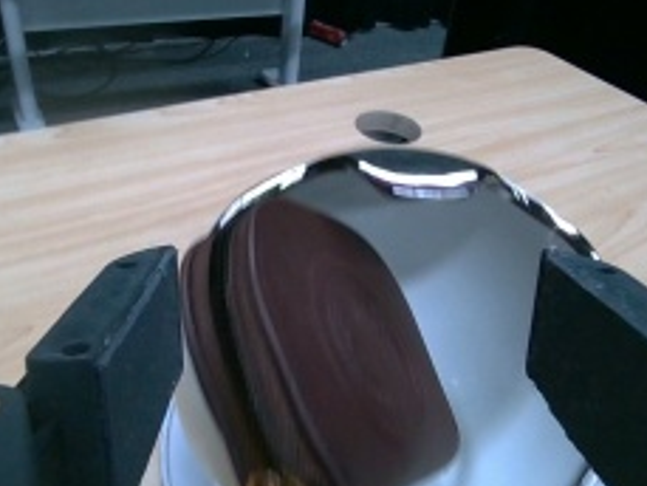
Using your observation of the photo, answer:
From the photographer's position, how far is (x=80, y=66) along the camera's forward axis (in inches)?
74.57

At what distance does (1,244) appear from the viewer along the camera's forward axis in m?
0.311

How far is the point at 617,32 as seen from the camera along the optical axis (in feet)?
4.077

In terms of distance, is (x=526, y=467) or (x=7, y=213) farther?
(x=7, y=213)

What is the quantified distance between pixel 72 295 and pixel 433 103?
332 millimetres

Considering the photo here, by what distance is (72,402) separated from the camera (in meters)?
0.066

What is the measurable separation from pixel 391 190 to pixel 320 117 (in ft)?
0.933

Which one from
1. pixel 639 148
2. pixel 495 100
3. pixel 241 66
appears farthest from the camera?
pixel 241 66

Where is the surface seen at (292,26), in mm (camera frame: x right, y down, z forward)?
(-90, -612, 1749)

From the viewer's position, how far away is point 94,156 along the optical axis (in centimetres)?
38.4

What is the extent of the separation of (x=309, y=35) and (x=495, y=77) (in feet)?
6.086

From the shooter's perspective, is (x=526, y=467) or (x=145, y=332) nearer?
(x=145, y=332)

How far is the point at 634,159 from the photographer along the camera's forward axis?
0.470 m

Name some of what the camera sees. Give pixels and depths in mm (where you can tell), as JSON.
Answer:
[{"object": "brown zipped pouch", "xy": [320, 371]}, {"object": "shiny metal bowl", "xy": [487, 286], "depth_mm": 226}]

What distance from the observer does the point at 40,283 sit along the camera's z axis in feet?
0.960

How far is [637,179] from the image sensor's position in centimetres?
44.8

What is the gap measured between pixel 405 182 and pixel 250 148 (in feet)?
0.793

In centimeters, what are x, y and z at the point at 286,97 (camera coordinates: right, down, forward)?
(-2.9, -11.3, 47.9)
